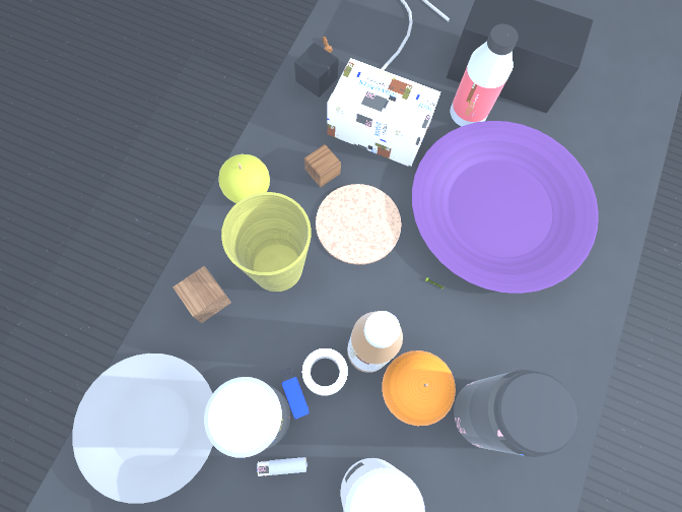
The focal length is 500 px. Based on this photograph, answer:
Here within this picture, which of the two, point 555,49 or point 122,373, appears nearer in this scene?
point 122,373

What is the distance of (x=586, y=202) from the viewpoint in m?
0.610

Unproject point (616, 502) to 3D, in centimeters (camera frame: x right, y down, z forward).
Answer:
(73.6, 65.7, 132.2)

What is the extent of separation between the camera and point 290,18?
1789 mm

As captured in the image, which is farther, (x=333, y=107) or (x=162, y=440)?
(x=333, y=107)

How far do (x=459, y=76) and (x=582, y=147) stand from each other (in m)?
0.188

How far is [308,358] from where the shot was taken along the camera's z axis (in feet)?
1.771

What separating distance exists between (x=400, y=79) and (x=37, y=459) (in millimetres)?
1355

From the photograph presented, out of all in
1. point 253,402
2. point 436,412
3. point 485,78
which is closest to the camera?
point 253,402

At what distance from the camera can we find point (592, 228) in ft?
1.959

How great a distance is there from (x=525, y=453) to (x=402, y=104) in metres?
0.392

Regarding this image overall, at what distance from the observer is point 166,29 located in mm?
1757

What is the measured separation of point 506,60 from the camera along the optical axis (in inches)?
21.65

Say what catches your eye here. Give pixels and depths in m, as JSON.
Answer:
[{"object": "bottle", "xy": [374, 340], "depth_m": 0.419}, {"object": "USB stick", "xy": [293, 394], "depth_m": 0.537}, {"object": "cube", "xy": [316, 69], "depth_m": 0.632}, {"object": "box", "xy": [381, 112], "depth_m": 0.580}]

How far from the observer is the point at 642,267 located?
1.532 meters

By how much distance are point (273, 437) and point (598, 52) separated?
0.675 meters

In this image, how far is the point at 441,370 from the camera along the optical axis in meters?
0.497

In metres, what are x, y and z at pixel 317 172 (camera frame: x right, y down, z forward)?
(-0.028, -0.100, 0.597)
